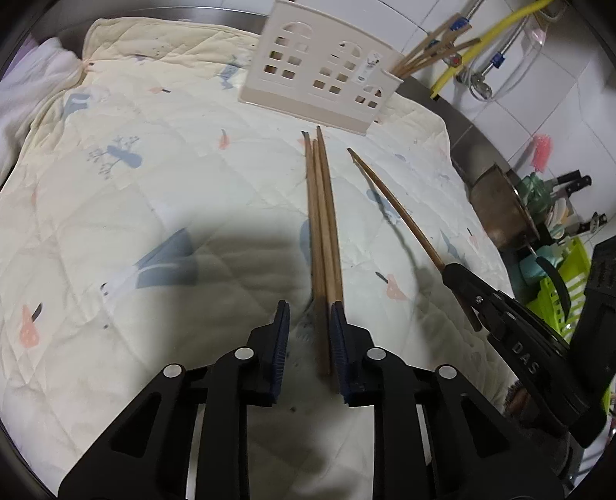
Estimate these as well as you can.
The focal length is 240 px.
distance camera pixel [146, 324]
10.0 cm.
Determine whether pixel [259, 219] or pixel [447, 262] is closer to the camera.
Pixel [259, 219].
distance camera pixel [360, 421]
11.6 cm.
